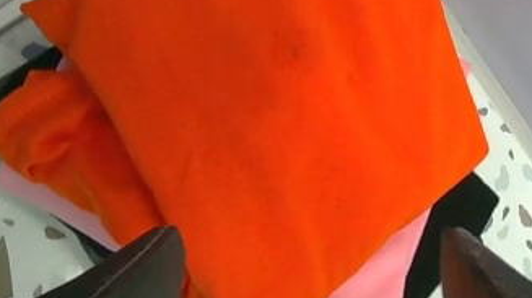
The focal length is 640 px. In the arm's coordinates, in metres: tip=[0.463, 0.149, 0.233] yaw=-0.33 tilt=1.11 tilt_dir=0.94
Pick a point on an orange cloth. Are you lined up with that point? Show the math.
Orange cloth: at (266, 59)
Where the gripper would land if lowered vertically: (106, 249)
Offset right in the picture ≈ 0.045 m
Offset up in the picture ≈ 0.086 m
Picture right, in the arm's axes = (cos(yaw), sin(yaw)) = (cos(-0.33), sin(-0.33)) = (0.946, -0.324)
Picture up, in the arm's axes = (-sin(yaw), cos(yaw)) = (0.324, 0.946)
Move = offset right × picture right + offset up × picture up = 0.045 × (0.946, -0.324) + 0.086 × (0.324, 0.946) = (0.070, 0.067) m
New position = tip + move = (0.463, 0.149) + (0.070, 0.067) = (0.533, 0.216) m
Length of the move = √(0.070² + 0.067²) = 0.097 m
Lined up (within 0.02 m)? 0.097 ≥ 0.02, so no
